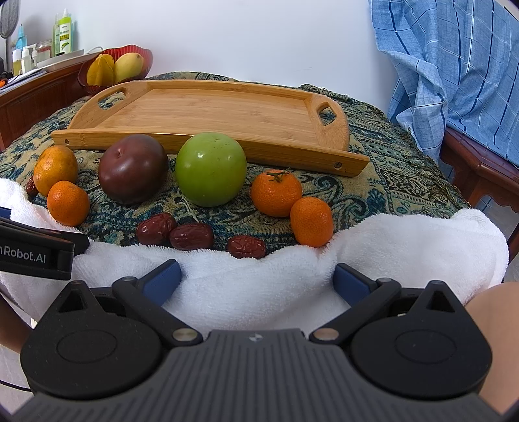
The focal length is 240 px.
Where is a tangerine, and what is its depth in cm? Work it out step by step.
Position in the image: (276, 189)
Edge pixels: (261, 212), (288, 172)
Apparent size = sqrt((288 - 261)**2 + (212 - 172)**2) = 48 px
Actual size ~ 3.7 cm
Depth = focal length * actual size / apparent size = 240 * 3.7 / 48 = 18.5 cm
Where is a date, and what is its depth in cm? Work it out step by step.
Position in the image: (242, 245)
Edge pixels: (226, 246), (265, 247)
Apparent size = sqrt((265 - 226)**2 + (247 - 246)**2) = 39 px
Actual size ~ 2.6 cm
Depth = focal length * actual size / apparent size = 240 * 2.6 / 39 = 16.0 cm
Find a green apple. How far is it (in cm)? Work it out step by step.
Position in the image: (211, 161)
Edge pixels: (210, 132), (210, 206)
Apparent size = 206 - 132 = 74 px
Actual size ~ 5.7 cm
Depth = focal length * actual size / apparent size = 240 * 5.7 / 74 = 18.5 cm
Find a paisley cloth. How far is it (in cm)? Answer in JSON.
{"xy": [401, 182], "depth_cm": 25.0}
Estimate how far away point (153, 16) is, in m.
0.556
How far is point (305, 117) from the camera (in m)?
0.340
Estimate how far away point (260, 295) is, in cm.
11.8
